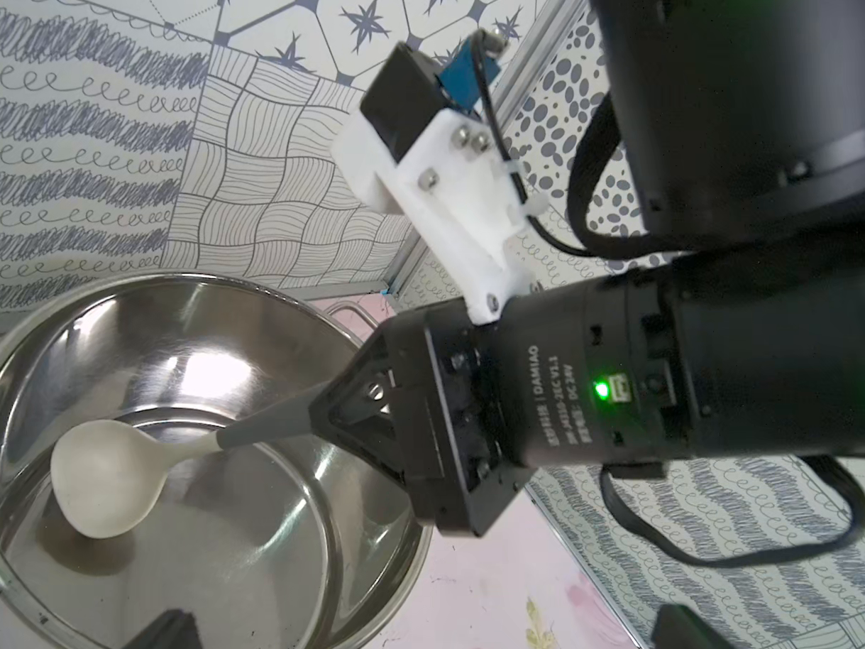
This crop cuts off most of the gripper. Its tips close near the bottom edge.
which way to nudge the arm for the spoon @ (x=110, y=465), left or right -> Left
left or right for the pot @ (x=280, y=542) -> Left
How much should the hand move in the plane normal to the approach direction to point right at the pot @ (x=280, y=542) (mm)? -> 131 mm left, 242 mm down
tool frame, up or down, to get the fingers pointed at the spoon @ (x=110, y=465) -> Down
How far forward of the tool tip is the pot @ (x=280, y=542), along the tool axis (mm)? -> 255 mm
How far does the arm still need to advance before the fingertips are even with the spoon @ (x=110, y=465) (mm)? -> 212 mm
